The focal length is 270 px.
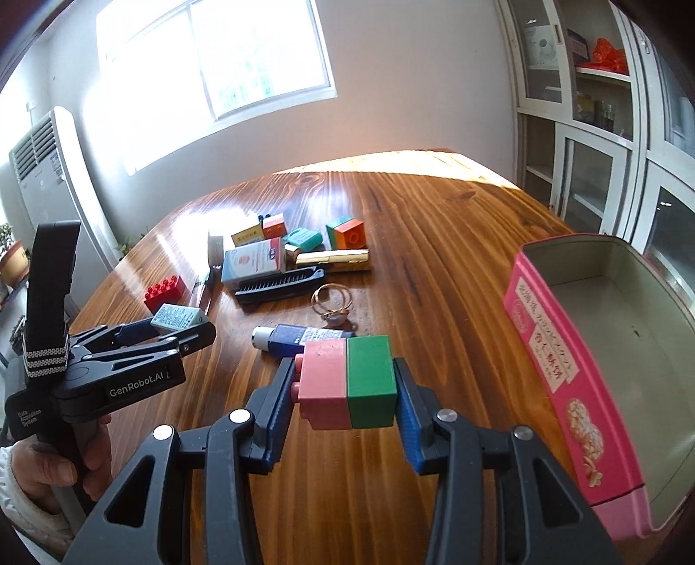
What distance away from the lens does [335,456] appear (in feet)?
0.490

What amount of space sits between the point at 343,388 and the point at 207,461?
0.056 metres

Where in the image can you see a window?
(209, 57)

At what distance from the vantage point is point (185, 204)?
794 millimetres

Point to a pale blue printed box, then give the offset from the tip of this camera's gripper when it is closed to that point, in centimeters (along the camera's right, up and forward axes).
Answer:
(176, 316), offset (-13.7, 2.1, 6.1)

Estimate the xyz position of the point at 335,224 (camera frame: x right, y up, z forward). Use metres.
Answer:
(-0.008, 0.089, 0.322)

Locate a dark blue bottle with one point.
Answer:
(300, 337)

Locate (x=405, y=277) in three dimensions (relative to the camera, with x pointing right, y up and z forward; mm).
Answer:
(65, 20, 269)

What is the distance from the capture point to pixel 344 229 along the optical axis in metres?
0.305

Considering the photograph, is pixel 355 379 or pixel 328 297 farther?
pixel 328 297

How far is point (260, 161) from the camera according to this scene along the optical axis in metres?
1.215

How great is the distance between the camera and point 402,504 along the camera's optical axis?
118 millimetres

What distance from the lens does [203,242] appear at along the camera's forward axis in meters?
0.461

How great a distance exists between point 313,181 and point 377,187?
0.196 metres

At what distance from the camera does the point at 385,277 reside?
0.275 metres

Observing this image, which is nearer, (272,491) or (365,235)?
(272,491)

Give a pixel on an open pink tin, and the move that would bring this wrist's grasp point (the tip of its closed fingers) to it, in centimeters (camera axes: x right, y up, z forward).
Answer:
(565, 357), offset (14.0, -0.1, -0.7)

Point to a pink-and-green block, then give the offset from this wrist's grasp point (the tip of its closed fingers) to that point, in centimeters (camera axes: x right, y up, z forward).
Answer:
(352, 383), offset (0.3, 0.4, -3.2)

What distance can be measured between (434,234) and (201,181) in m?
1.422

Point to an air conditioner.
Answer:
[44, 174]

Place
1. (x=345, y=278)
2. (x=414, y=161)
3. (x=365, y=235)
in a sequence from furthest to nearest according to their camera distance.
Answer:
(x=414, y=161), (x=365, y=235), (x=345, y=278)

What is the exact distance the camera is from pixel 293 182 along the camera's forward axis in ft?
2.083

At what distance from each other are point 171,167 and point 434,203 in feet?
4.956
